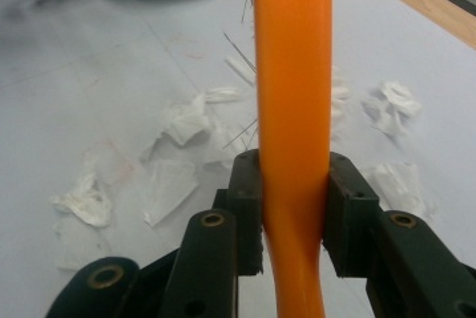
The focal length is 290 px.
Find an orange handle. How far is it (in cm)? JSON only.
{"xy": [293, 20], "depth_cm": 7.8}
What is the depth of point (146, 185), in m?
0.227
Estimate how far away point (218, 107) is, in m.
0.270
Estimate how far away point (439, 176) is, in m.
0.243
